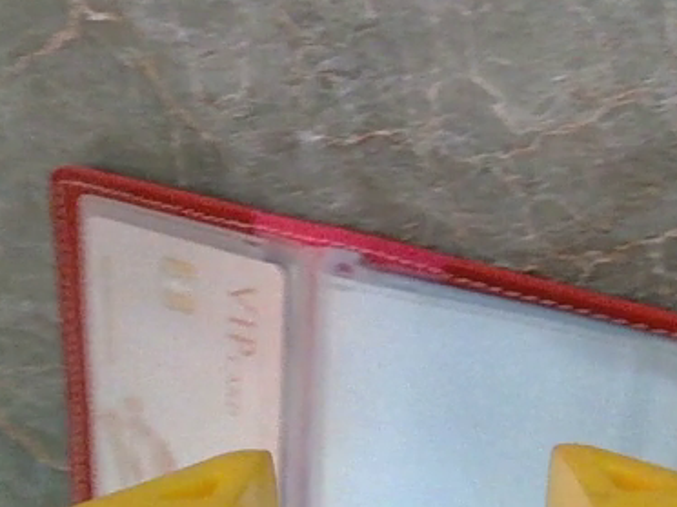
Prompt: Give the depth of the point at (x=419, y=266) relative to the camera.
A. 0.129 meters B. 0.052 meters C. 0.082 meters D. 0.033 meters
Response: A. 0.129 meters

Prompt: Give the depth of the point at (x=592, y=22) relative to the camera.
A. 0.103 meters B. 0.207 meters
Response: A. 0.103 meters

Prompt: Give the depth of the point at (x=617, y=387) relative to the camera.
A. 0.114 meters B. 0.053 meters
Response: A. 0.114 meters

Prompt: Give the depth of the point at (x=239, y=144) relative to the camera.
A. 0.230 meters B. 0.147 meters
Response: B. 0.147 meters

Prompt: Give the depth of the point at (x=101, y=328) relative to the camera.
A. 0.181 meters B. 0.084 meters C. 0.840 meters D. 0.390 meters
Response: A. 0.181 meters

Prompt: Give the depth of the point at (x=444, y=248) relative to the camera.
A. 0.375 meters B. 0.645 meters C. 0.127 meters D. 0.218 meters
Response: C. 0.127 meters

